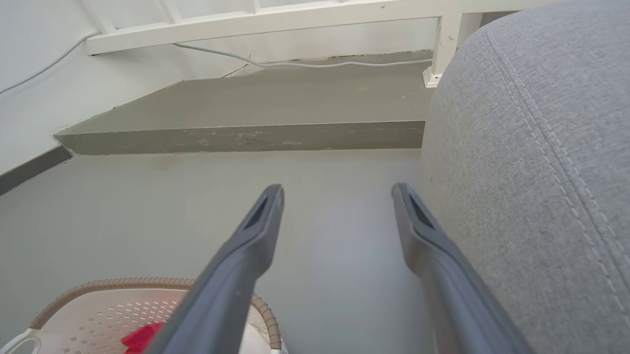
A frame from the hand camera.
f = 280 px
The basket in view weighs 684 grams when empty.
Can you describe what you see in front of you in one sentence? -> Between my two gripper fingers I see a grey floor with a low step and a white railing behind it, a grey fabric piece of furniture on the right, and a pale basket holding something red at the lower left.
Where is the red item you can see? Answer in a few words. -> In the basket
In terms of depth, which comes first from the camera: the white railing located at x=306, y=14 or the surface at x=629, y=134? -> the surface at x=629, y=134
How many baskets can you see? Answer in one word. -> One
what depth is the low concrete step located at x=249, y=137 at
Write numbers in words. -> six hundred thirty-six millimetres
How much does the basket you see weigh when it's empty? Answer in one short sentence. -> The basket weighs 684 grams when empty.
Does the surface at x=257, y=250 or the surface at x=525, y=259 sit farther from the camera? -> the surface at x=525, y=259
